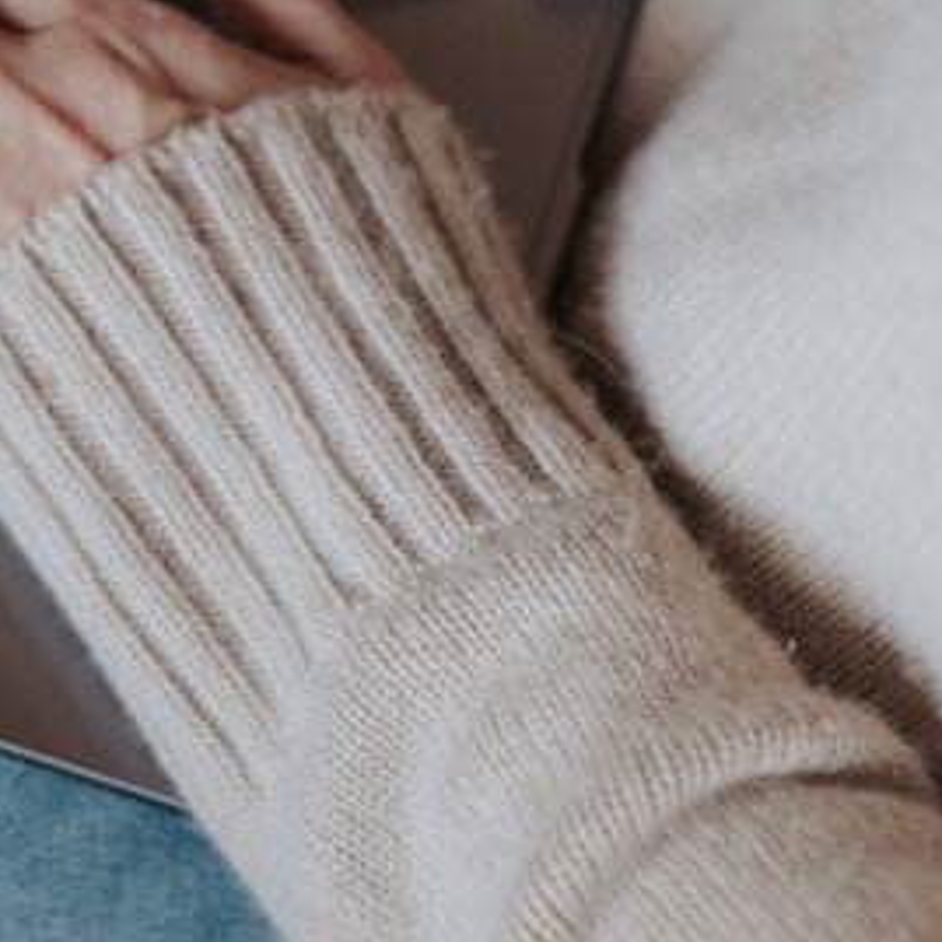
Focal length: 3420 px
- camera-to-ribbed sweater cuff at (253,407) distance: 585 mm
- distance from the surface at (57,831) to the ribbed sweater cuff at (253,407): 93 mm
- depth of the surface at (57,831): 628 mm
